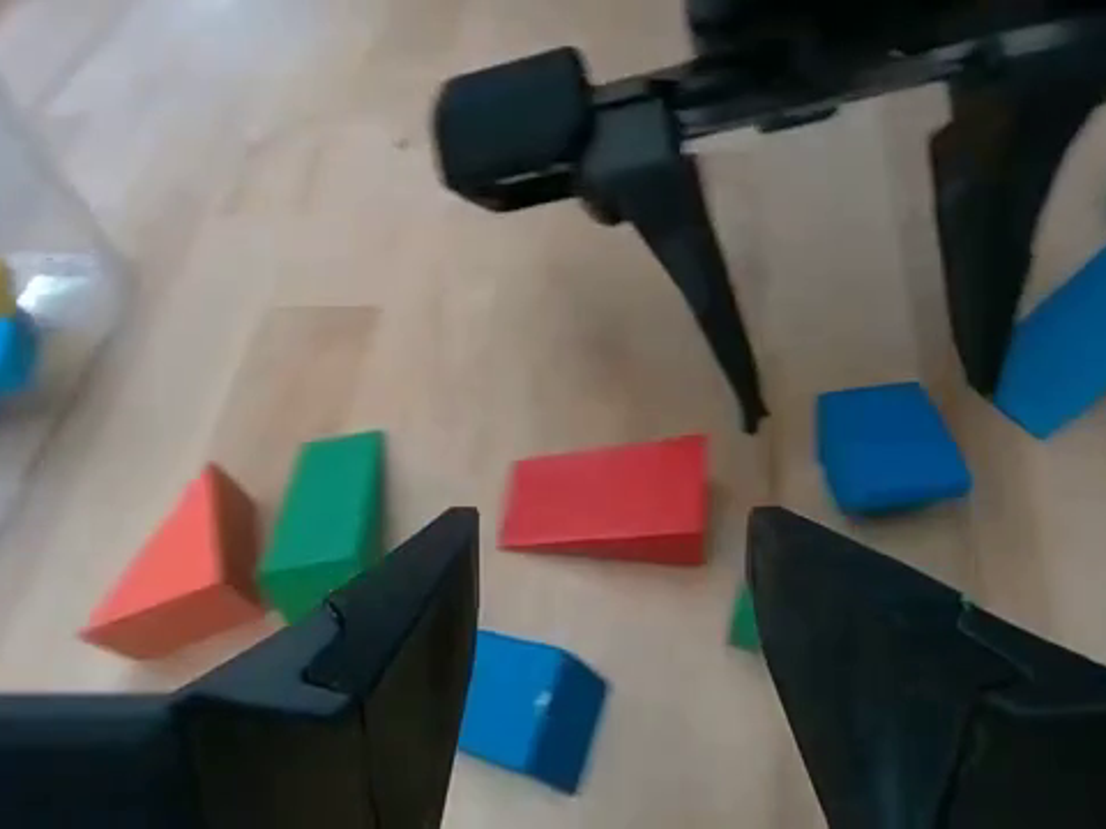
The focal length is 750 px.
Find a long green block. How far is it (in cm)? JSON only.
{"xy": [326, 544], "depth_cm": 20.6}
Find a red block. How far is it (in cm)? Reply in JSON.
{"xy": [602, 503], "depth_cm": 20.9}
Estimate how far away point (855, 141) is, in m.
0.290
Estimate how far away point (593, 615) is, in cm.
20.9
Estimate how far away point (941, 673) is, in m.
0.061
